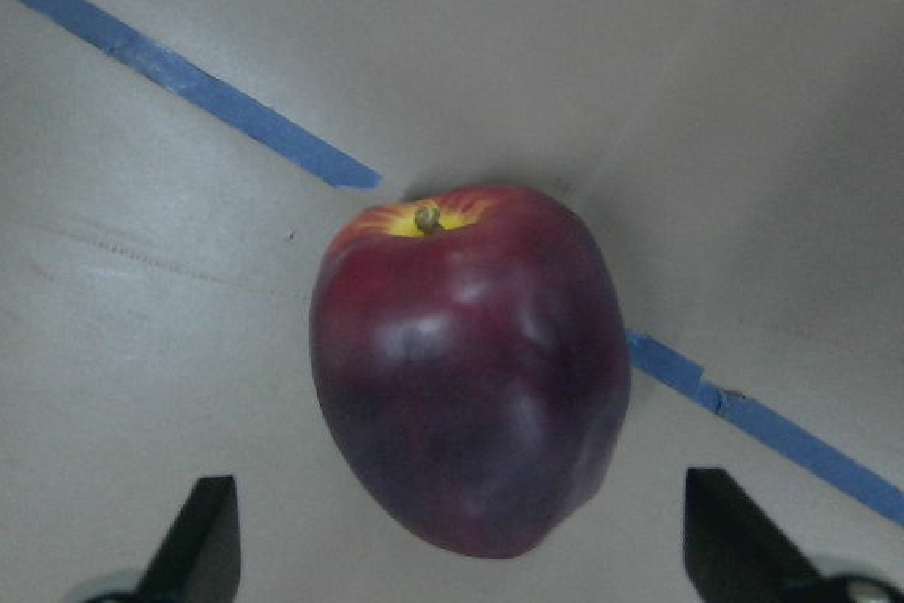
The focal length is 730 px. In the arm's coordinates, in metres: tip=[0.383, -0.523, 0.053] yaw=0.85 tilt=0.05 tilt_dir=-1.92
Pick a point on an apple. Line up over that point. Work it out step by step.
Apple: pixel (470, 357)
Where the gripper would land: (456, 488)
Gap right in the image ≈ 0.004 m
Gap up in the image ≈ 0.030 m
Image right, in the arm's axes = (cos(yaw), sin(yaw)) = (cos(0.85), sin(0.85)) = (0.660, 0.751)
Image up, in the arm's axes = (-sin(yaw), cos(yaw)) = (-0.751, 0.660)
Move = gap right × image right + gap up × image up = 0.004 × (0.660, 0.751) + 0.030 × (-0.751, 0.660) = (-0.020, 0.023) m
New position = tip + move = (0.383, -0.523) + (-0.020, 0.023) = (0.363, -0.500) m
Length of the move = √((-0.020)² + 0.023²) = 0.030 m
Lined up already (within 0.02 m)? 0.030 ≥ 0.02, so no
